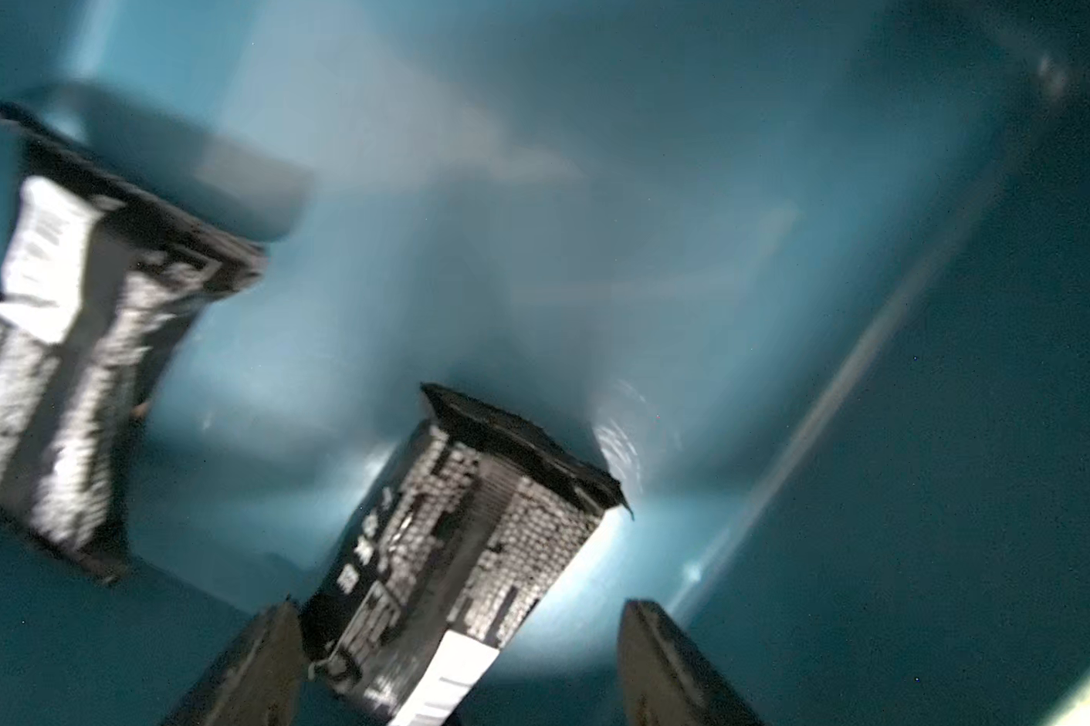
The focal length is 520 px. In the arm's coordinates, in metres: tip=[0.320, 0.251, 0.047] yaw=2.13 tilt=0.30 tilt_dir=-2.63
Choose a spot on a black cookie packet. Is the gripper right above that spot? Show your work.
Black cookie packet: pixel (451, 525)
Where the gripper would land: (470, 581)
Error right in the picture: about -0.004 m
Error up in the picture: about 0.011 m
Picture right, in the arm's axes = (cos(yaw), sin(yaw)) = (cos(2.13), sin(2.13)) = (-0.531, 0.848)
Picture up, in the arm's axes = (-sin(yaw), cos(yaw)) = (-0.848, -0.531)
Move = error right * picture right + error up * picture up = -0.004 * (-0.531, 0.848) + 0.011 * (-0.848, -0.531) = (-0.007, -0.009) m
New position = tip + move = (0.320, 0.251) + (-0.007, -0.009) = (0.313, 0.242) m
Length of the move = sqrt((-0.007)^2 + (-0.009)^2) = 0.011 m
Lined up (within 0.02 m)? 0.011 < 0.02, so yes
